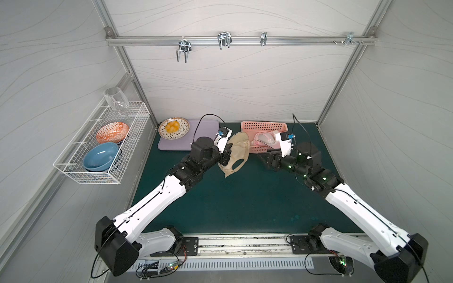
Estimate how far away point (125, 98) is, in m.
0.700
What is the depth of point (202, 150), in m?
0.522
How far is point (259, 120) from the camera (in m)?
1.255
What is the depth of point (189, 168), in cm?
54.8
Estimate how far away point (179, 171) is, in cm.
52.9
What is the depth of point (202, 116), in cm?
56.8
